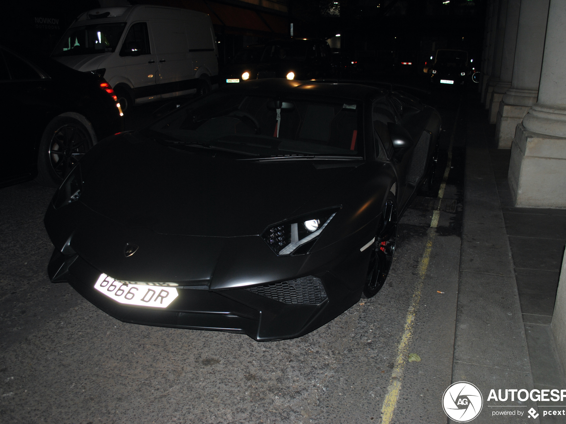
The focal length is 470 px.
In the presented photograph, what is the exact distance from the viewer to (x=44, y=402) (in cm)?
219

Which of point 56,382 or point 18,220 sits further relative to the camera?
point 18,220

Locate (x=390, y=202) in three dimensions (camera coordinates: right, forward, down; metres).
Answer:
(0.73, 3.24, -0.06)

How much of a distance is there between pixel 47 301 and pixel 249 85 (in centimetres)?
224

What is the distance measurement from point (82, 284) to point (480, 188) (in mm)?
4911

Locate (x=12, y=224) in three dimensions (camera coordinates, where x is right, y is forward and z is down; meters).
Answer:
(-2.49, 4.31, 0.12)

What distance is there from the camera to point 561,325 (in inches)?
102

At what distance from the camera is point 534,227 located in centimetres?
456

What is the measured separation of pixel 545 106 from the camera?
536 cm

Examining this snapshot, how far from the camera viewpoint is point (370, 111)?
3.51m

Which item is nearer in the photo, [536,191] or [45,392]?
[45,392]

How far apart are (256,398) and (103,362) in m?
0.85

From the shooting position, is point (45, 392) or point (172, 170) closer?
point (45, 392)

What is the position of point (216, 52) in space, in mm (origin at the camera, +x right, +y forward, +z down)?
(-1973, 14063, -4738)

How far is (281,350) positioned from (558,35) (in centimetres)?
460

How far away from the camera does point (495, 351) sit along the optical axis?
2.66m

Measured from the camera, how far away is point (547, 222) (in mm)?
4700

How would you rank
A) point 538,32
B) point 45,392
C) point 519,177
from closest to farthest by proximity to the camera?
1. point 45,392
2. point 519,177
3. point 538,32

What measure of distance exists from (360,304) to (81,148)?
150 inches

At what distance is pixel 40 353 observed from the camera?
2.55 metres

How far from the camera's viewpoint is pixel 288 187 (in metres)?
2.76

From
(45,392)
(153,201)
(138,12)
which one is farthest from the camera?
(138,12)

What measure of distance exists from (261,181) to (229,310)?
0.89 m
